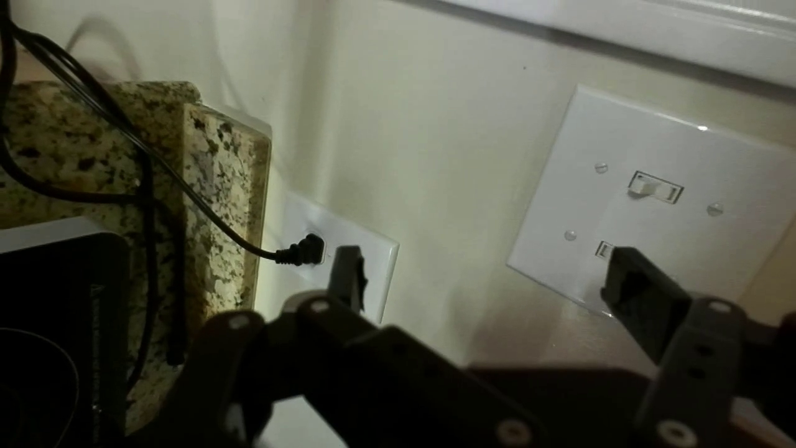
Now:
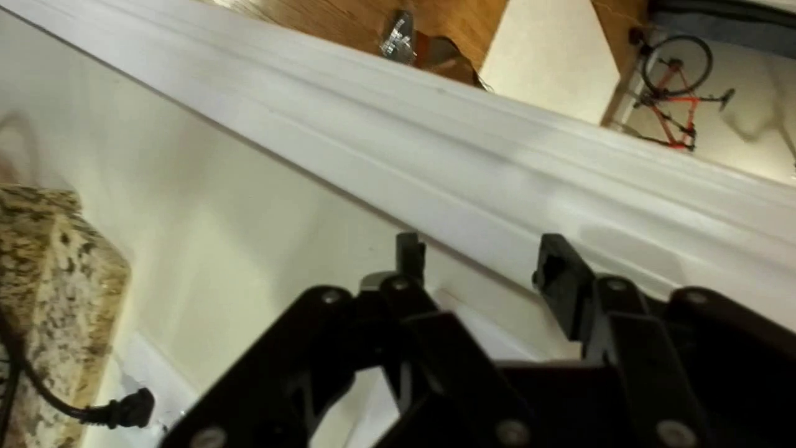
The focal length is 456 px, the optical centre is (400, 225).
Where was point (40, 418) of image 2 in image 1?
[215, 278]
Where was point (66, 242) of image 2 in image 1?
[201, 127]
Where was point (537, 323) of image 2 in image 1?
[696, 97]
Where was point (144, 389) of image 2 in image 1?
[311, 235]
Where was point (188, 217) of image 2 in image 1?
[321, 80]
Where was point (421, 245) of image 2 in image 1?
moved
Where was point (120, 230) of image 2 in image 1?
[248, 108]
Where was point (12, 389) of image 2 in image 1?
[180, 261]
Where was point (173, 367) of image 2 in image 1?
[333, 213]
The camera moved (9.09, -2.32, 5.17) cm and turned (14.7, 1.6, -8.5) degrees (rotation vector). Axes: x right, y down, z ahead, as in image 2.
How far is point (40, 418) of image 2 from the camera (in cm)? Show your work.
Match in image 1: (215, 278)
Lens distortion: small
Without the rotation = (215, 278) rotated by (-14.7, -1.6, 8.5) degrees = (173, 372)
Shift in x = 173 - 40 = 133 px
Pixels from centre = 173 - 400 = -227 px
Depth = (focal length * move right - pixels from centre * move ahead) / shift = (456 * 9.09 - (-227) * 5.17) / 133 = (4145.04 - (-1173.59)) / 133 = 5318.63 / 133 = 40.0 cm
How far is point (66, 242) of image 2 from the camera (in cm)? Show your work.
Match in image 1: (201, 127)
Lens distortion: small
Without the rotation = (201, 127) rotated by (-14.7, -1.6, 8.5) degrees = (200, 216)
Shift in x = 200 - 66 = 134 px
Pixels from centre = 200 - 400 = -200 px
Depth = (focal length * move right - pixels from centre * move ahead) / shift = (456 * 9.09 - (-200) * 5.17) / 134 = (4145.04 - (-1034)) / 134 = 5179.04 / 134 = 38.6 cm
